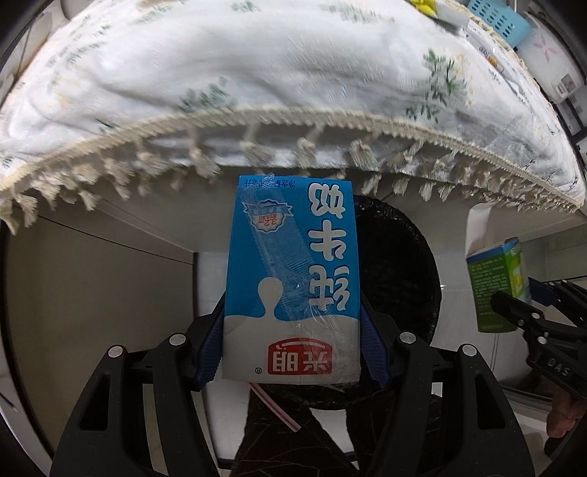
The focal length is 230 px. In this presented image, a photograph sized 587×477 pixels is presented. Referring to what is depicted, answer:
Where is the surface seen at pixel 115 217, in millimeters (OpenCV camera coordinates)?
(-313, -42, 310)

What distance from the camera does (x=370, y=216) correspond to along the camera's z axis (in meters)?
0.277

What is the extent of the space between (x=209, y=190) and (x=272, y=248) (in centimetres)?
16.7

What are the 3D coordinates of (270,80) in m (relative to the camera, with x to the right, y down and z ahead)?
(-0.009, -0.065, 0.074)

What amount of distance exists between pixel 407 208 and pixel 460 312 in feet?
3.504

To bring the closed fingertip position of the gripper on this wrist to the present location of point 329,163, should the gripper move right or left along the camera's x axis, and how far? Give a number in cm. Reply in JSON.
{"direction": "right", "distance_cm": 2.5}

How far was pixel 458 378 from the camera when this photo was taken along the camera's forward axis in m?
0.050

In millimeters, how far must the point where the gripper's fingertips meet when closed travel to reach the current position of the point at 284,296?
34

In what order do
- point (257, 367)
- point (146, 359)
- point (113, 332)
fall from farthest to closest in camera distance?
point (113, 332) > point (257, 367) > point (146, 359)

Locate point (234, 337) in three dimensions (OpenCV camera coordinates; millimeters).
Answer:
(-25, 42, 91)

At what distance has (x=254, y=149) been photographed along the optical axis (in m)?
0.113

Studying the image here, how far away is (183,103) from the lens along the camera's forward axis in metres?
0.074

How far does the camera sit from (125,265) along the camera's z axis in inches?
13.57

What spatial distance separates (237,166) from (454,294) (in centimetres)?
125.9

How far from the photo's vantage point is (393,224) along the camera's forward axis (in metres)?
0.279

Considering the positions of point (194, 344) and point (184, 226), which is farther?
point (184, 226)

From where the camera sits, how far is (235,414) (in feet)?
2.526

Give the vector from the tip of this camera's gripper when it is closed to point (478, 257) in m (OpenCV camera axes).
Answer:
(0.161, -0.021, 0.015)

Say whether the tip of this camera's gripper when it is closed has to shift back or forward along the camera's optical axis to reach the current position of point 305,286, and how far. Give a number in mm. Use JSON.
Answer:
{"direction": "back", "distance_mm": 31}

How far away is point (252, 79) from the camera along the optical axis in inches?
2.87

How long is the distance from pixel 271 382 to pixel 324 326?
35mm

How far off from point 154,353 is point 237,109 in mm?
102

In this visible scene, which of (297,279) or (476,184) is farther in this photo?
(476,184)

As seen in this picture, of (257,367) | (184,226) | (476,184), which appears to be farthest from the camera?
(184,226)

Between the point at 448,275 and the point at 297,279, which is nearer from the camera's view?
the point at 297,279

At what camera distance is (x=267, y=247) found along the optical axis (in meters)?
0.104

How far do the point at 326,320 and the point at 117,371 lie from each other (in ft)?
0.289
